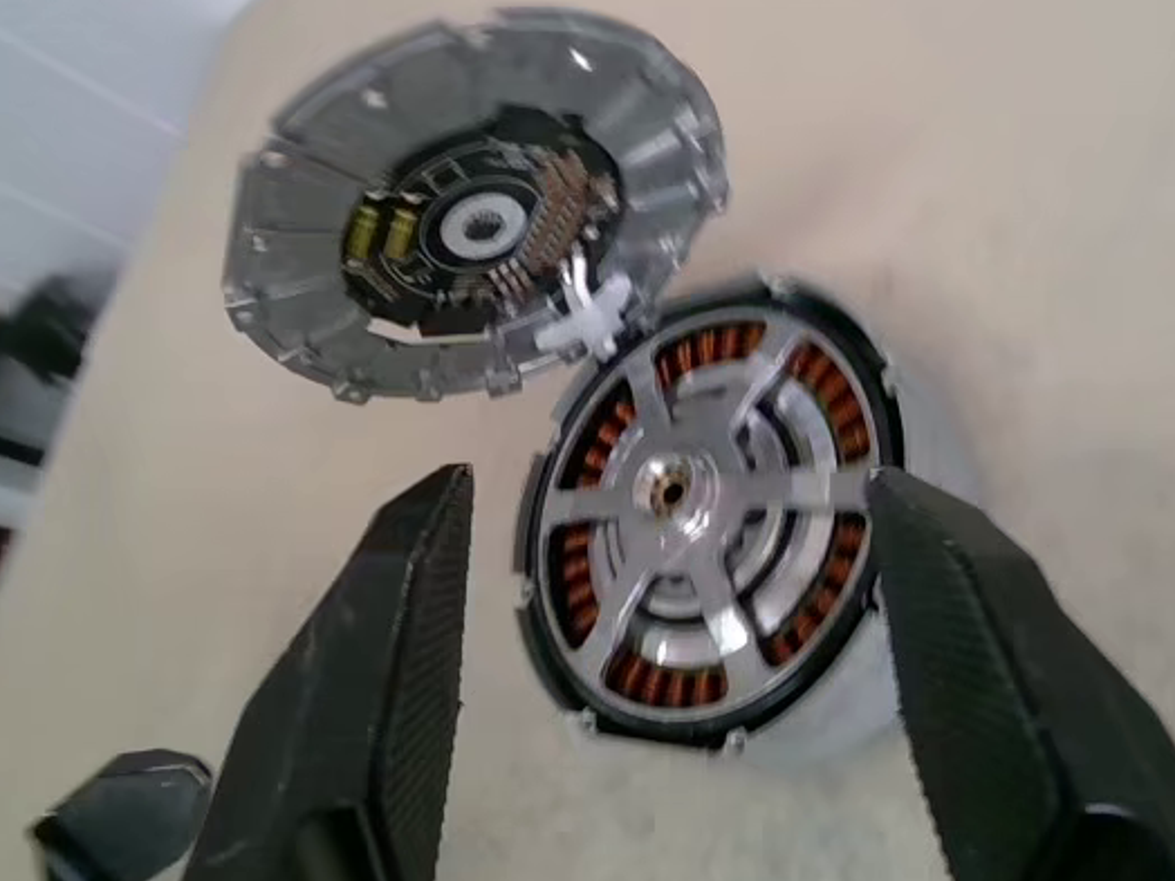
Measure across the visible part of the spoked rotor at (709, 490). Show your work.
Real size ≈ 8.3 cm
Edges: (652, 738), (759, 280)
Size in pixels = √((759 - 652)² + (738 - 280)²) = 470 px
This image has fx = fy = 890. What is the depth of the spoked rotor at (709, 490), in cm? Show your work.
Distance = focal length · real size / size in pixels = 890 · 8.3 / 470 = 15.7 cm
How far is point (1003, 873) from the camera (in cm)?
7.0
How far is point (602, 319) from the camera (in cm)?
17.9
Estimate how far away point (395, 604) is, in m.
0.077
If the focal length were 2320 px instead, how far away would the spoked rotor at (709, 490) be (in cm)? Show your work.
Distance = focal length · real size / size in pixels = 2320 · 8.3 / 470 = 41.0 cm
